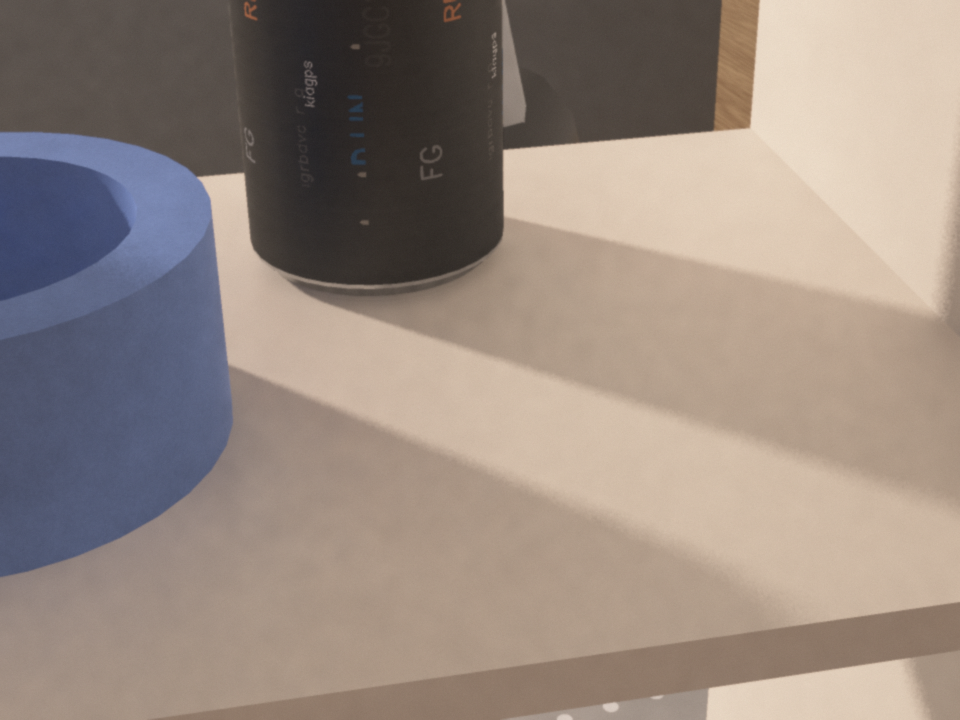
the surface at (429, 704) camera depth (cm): 26.5
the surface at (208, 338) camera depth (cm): 31.1
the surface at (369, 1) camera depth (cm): 34.7
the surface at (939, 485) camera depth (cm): 31.0
